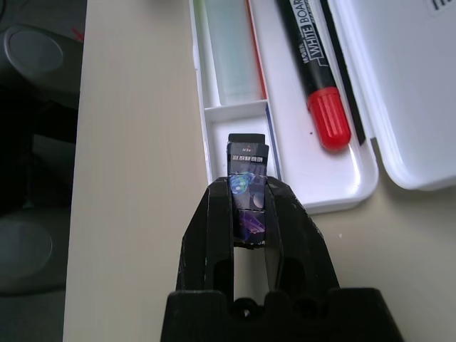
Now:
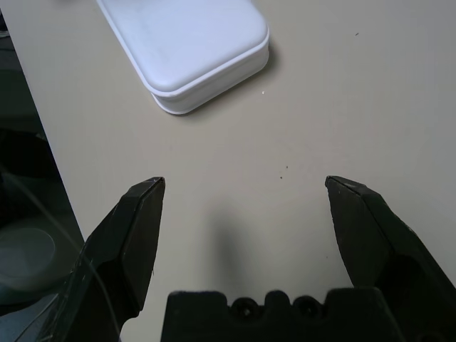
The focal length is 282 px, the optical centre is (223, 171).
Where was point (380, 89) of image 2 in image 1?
out of view
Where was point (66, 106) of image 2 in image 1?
[108, 151]
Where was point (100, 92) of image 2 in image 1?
[152, 150]
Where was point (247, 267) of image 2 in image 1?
out of view
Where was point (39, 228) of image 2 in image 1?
[40, 224]
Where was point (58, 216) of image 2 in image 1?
[64, 217]
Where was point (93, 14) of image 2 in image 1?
[180, 50]
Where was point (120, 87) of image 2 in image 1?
[177, 155]
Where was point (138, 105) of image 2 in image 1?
[189, 187]
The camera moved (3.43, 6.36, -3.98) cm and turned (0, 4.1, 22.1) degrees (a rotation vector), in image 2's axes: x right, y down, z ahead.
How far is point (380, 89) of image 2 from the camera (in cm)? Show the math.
Same point in image 1: out of view, so can't triangulate
Depth by eye ≈ 17.5 cm
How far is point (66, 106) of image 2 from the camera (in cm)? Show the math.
Same point in image 1: (108, 151)
Lens distortion: small
Without the rotation = (108, 151) rotated by (0, -4.1, -22.1) degrees = (85, 200)
Shift in y = 200 − 106 = 94 px
Pixels from centre = 200 − 171 = 29 px
Depth = (focal length × move down − pixels from centre × move ahead) / shift = (282 × 6.36 − 29 × (-3.98)) / 94 = (1793.52 − (-115.42)) / 94 = 1908.94 / 94 = 20.3 cm
